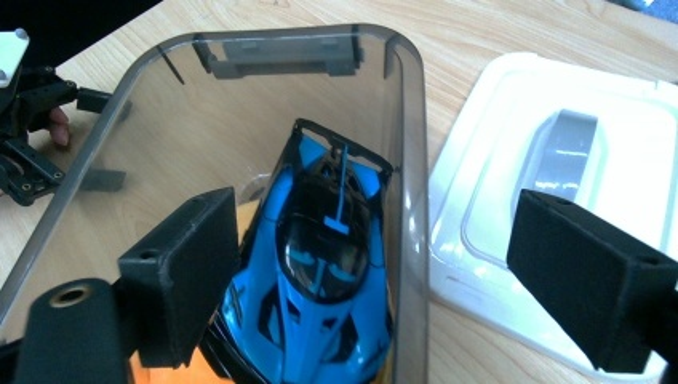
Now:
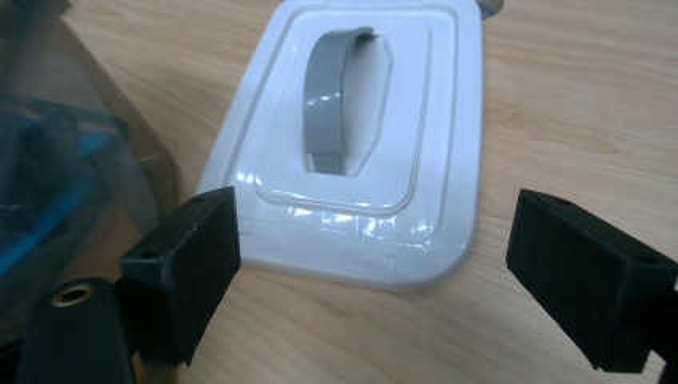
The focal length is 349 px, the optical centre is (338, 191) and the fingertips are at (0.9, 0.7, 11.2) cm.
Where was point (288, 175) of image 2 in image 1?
[494, 235]
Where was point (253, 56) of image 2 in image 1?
[464, 107]
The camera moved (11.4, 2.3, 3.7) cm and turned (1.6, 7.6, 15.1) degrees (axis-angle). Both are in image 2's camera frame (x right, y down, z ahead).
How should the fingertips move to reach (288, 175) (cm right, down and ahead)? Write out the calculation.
In image 1: (494, 235)
Lens distortion: small
Without the rotation = (494, 235) rotated by (-1.6, -7.6, -15.1) degrees = (449, 208)
Disparity in x = 449 - 288 = 161 px
Pixels from centre = 449 - 338 = 111 px
Depth = (focal length · move right - pixels from centre · move ahead) / disparity = (349 · 11.4 - 111 · 3.7) / 161 = (3978.6 - 410.7) / 161 = 3567.9 / 161 = 22.2 cm
Right of the camera = (x - centre x) · depth / focal length = (288 - 338) · 22.2 / 349 = -3.2 cm
Down from the camera = (y - centre y) · depth / focal length = (175 - 191) · 22.2 / 349 = -1.0 cm
Offset = (right, down, depth) - fingertips = (-3.2, -1.0, 22.2) - (0.9, 0.7, 11.2) = (-4.1, -1.7, 11.0) cm
Between the fingers? no
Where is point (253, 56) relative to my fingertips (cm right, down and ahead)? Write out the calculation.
In image 1: (464, 107)
Lens distortion: small
Without the rotation = (464, 107) rotated by (-1.6, -7.6, -15.1) degrees = (390, 97)
Disparity in x = 390 - 253 = 137 px
Pixels from centre = 390 - 338 = 52 px
Depth = (focal length · move right - pixels from centre · move ahead) / disparity = (349 · 11.4 - 52 · 3.7) / 137 = (3978.6 - 192.4) / 137 = 3786.2 / 137 = 27.6 cm
Right of the camera = (x - centre x) · depth / focal length = (253 - 338) · 27.6 / 349 = -6.7 cm
Down from the camera = (y - centre y) · depth / focal length = (56 - 191) · 27.6 / 349 = -10.7 cm
Offset = (right, down, depth) - fingertips = (-6.7, -10.7, 27.6) - (0.9, 0.7, 11.2) = (-7.6, -11.4, 16.4) cm
Between the fingers? no
